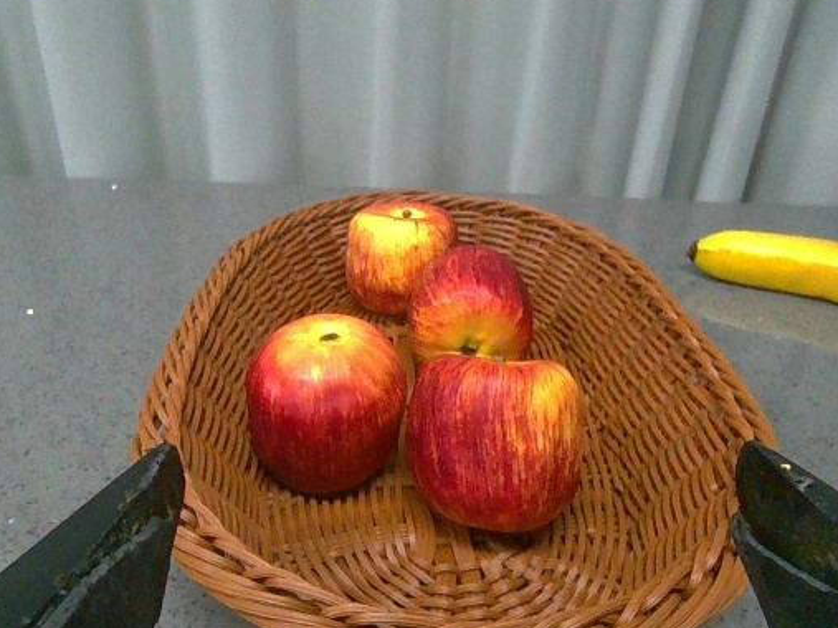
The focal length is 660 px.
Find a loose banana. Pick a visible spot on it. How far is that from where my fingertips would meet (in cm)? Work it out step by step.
Where the fingertips would meet: pixel (447, 455), depth: about 10.2 cm
Loose banana: pixel (812, 263), depth: about 46.9 cm
Ahead = object depth - fingertip depth = 46.9 - 10.2 = 36.7 cm
Right of the fingertips: about 29.4 cm
Down from the fingertips: about -5.9 cm
Total distance = sqrt(ahead^2 + right^2 + down^2) = sqrt(36.7^2 + 29.4^2 + (-5.9)^2) = 47.4 cm
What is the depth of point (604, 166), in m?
0.680
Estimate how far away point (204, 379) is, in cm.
28.3
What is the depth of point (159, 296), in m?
0.457
